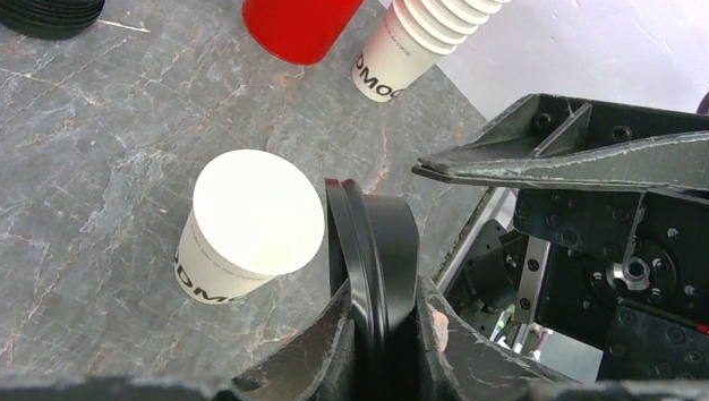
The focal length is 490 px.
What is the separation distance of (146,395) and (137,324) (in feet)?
1.183

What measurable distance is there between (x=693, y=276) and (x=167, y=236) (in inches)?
14.02

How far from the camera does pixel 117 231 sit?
381 mm

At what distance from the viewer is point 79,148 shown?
1.300 feet

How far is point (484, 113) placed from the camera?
0.738 meters

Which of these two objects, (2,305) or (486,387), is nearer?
(486,387)

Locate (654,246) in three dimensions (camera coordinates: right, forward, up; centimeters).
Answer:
(12.2, 18.8, -1.8)

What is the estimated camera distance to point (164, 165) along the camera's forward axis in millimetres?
426

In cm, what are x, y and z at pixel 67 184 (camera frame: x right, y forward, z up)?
(-21.1, 37.9, 1.1)

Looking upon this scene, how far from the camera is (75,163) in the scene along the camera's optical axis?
1.277ft

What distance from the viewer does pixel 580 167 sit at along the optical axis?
146 millimetres

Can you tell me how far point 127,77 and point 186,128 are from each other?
2.51 inches

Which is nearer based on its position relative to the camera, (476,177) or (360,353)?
(360,353)

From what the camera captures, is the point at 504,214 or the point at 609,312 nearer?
the point at 609,312

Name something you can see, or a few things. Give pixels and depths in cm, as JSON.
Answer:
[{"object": "black lid", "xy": [368, 242], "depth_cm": 12.0}]

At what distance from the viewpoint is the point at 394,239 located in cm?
12.3

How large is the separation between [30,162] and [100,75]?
0.102 m

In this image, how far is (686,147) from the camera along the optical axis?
0.143 m
